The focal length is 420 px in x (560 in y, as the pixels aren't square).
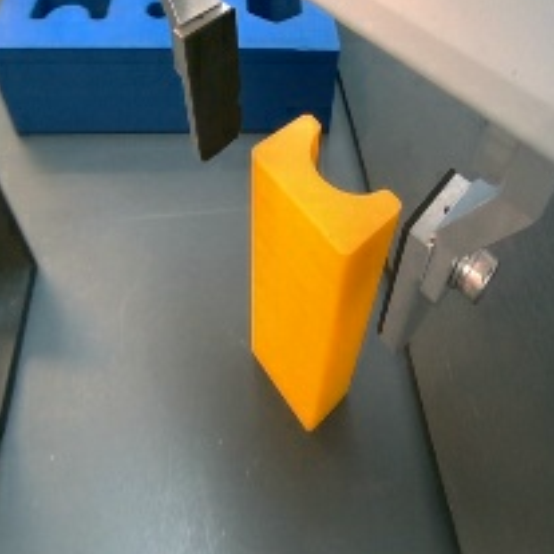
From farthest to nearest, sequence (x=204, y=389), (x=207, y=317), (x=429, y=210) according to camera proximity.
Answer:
1. (x=207, y=317)
2. (x=204, y=389)
3. (x=429, y=210)

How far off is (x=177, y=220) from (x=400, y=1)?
213 millimetres

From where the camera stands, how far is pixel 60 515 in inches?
7.15

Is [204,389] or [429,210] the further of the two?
[204,389]

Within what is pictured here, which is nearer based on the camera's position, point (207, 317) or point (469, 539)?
point (469, 539)

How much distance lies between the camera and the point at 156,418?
205mm

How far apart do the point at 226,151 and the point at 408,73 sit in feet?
0.428

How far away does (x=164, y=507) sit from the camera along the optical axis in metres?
0.185

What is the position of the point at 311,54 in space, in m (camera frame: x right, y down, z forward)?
(0.023, -0.110, 0.280)

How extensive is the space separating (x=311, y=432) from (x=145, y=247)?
0.432 feet

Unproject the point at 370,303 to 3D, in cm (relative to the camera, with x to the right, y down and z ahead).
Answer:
(3.7, 0.8, 16.6)

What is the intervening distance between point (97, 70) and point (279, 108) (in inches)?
4.84

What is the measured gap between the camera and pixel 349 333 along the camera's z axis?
0.541 ft

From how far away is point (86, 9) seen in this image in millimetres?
309

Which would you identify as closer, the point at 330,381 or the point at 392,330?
the point at 392,330

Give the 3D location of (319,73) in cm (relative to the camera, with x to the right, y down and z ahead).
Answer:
(2.9, -10.4, 28.8)

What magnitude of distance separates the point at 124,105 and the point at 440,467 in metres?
0.261

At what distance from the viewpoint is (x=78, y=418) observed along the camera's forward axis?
20.3 cm

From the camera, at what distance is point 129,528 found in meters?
0.180

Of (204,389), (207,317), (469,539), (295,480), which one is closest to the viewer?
(469,539)

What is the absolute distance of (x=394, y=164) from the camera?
267 millimetres

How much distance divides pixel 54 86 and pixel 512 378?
0.300 metres

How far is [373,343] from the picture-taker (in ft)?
0.758
